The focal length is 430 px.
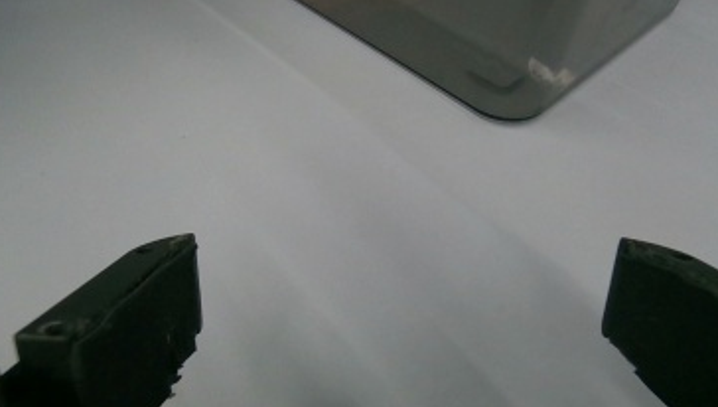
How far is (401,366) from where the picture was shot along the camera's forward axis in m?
0.13

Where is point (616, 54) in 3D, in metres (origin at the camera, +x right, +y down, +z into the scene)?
(0.130, -0.075, 0.218)

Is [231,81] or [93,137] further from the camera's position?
[231,81]

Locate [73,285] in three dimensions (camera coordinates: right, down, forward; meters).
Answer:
(-0.097, 0.028, 0.144)

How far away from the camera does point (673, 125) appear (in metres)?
0.19

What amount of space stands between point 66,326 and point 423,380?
9.5 centimetres

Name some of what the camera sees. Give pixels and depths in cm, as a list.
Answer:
- box [492,40]: 22.4 cm

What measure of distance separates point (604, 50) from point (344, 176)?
153mm

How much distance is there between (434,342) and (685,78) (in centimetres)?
18.5

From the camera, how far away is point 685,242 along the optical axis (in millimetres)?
152

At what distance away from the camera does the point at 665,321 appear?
0.07 metres

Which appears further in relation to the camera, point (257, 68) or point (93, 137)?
point (257, 68)

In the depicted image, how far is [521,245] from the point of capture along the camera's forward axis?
0.496 ft

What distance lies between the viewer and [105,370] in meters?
0.06

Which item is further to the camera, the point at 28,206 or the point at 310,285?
the point at 28,206

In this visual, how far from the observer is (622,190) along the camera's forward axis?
0.17 metres

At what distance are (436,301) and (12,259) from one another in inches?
5.93

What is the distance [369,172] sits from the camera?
0.566ft
